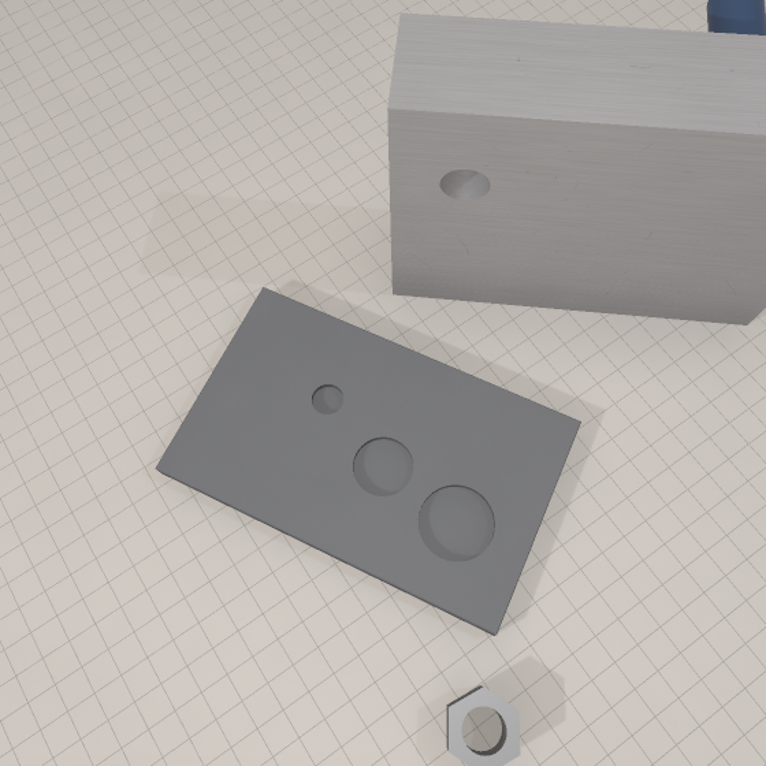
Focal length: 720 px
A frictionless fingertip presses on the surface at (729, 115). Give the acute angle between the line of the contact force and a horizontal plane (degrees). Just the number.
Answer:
90
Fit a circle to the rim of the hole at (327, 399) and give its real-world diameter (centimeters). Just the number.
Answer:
1.4
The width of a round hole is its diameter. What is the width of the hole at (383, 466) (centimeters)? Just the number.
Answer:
2.5
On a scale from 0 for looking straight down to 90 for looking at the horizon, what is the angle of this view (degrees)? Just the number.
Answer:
21
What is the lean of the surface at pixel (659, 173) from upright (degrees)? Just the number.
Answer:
0
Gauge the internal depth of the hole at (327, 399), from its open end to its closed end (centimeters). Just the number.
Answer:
0.4
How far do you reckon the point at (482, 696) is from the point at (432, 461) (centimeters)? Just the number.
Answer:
9.2
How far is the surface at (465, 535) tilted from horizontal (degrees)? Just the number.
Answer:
0
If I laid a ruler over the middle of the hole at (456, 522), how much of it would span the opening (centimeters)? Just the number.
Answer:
3.1
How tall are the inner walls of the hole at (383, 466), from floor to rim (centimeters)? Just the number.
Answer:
0.3
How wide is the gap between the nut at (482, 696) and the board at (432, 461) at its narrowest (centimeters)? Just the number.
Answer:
1.9
